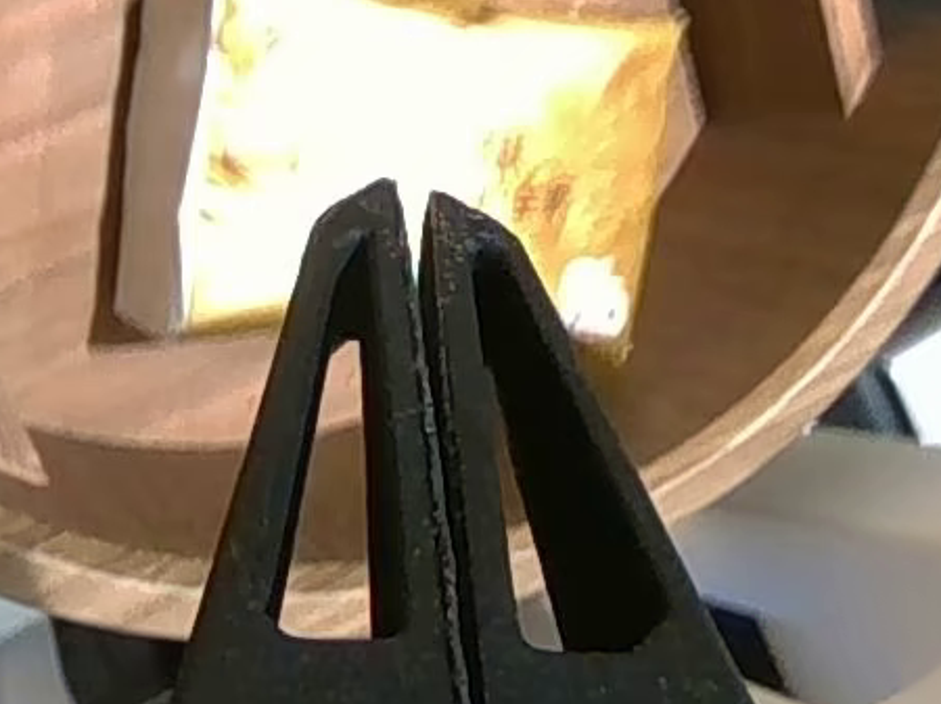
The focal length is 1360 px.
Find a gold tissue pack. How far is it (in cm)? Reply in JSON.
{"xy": [331, 78], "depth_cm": 34.1}
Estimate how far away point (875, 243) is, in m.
0.364
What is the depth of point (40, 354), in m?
0.383
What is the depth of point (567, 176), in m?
0.363
